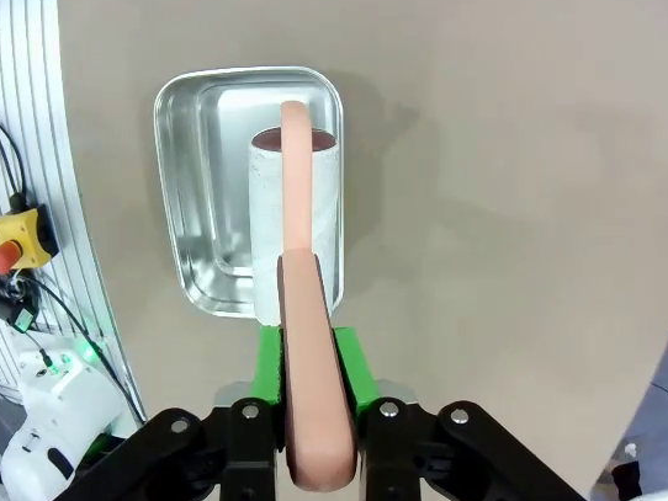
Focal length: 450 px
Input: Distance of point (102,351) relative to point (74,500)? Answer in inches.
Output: 26.6 in.
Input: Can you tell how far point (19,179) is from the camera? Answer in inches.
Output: 21.0 in.
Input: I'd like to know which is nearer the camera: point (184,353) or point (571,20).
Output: Point (571,20).
